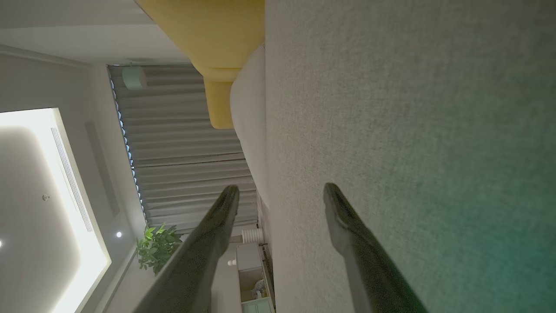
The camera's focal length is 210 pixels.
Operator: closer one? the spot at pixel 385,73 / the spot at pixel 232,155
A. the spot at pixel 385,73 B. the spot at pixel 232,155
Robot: A.
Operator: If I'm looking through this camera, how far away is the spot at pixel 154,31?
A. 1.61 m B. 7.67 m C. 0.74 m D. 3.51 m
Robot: A.
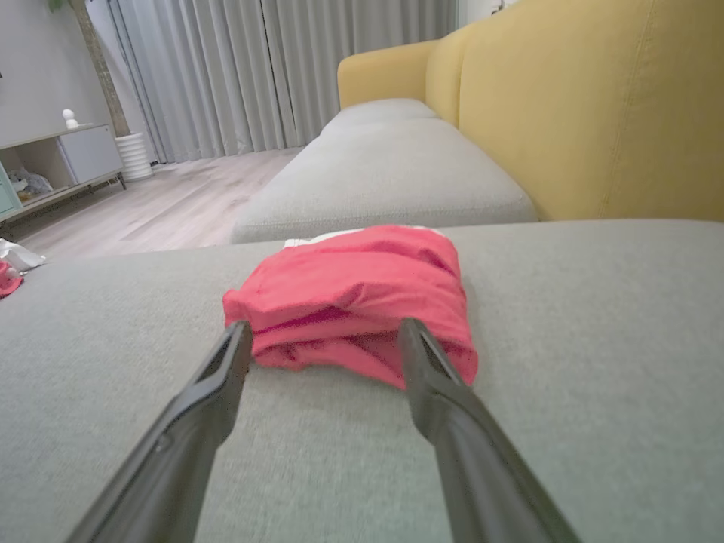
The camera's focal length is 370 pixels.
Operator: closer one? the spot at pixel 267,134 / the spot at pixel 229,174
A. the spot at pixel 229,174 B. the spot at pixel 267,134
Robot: A.
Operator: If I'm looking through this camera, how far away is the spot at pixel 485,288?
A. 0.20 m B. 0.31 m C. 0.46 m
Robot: B.
